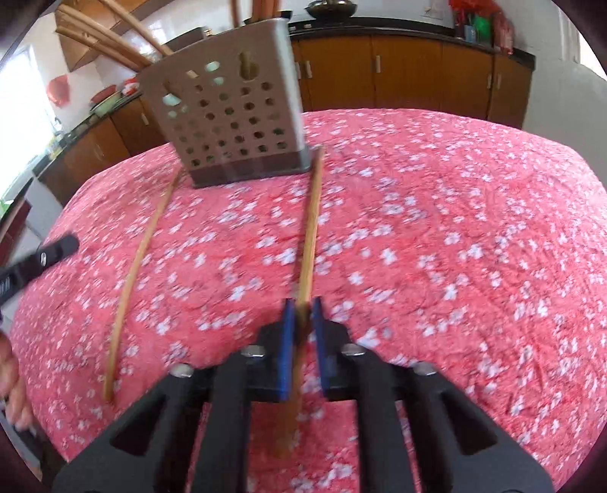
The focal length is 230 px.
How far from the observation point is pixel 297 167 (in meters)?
0.210

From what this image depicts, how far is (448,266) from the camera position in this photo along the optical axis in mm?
128

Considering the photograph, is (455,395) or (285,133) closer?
(455,395)

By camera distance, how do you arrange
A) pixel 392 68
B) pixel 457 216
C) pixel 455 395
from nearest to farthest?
pixel 455 395 < pixel 457 216 < pixel 392 68

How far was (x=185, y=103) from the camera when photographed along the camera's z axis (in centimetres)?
15.1

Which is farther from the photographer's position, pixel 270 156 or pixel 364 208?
pixel 270 156

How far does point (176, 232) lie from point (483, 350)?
0.243 metres

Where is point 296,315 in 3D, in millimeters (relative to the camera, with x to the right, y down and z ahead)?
(-4, 38, 124)

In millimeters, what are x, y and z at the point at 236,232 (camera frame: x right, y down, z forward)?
(-50, -11, 173)

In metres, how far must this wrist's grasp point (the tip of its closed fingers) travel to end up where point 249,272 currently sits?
0.046

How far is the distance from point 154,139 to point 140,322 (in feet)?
5.935

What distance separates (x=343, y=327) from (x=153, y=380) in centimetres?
12.5

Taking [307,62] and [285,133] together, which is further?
[307,62]

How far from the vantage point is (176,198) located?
0.223 meters

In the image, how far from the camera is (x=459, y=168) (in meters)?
0.186

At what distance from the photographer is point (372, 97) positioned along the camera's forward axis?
1097 millimetres

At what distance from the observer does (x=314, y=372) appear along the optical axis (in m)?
0.106

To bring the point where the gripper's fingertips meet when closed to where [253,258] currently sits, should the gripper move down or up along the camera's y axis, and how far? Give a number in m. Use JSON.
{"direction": "up", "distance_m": 0.028}

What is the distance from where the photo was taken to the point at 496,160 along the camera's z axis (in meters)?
0.190

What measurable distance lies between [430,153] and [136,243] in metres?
0.315

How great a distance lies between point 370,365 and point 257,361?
0.126ft

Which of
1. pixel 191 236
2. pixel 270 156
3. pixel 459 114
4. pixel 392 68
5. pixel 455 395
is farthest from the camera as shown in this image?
pixel 459 114

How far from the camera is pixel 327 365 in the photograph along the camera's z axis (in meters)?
0.074

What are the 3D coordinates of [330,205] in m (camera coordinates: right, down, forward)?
(0.021, -0.031, 0.177)

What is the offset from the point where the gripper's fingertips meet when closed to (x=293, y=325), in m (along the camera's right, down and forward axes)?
(-0.005, -0.002, -0.031)

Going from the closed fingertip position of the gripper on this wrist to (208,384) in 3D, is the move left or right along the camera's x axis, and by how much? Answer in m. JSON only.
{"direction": "left", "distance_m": 0.034}

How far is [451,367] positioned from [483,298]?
0.048 metres
